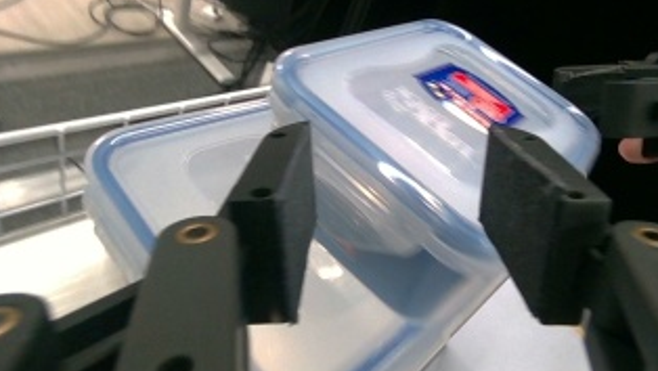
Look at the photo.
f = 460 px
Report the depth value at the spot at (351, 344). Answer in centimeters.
From the lens, the spot at (351, 344) is about 14.0 cm away.
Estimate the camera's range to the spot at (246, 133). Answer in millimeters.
Along the camera's viewing axis, the spot at (246, 133) is 196 mm out.
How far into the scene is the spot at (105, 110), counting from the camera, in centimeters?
The spot at (105, 110) lies at roughly 144.6 cm from the camera.
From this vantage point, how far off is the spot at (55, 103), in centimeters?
From the viewpoint of this photo, the spot at (55, 103) is 139.8 cm away.
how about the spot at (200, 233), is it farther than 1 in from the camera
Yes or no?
Yes.
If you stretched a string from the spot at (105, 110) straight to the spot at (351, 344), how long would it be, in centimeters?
Between the spot at (105, 110) and the spot at (351, 344), the distance is 150.1 cm.
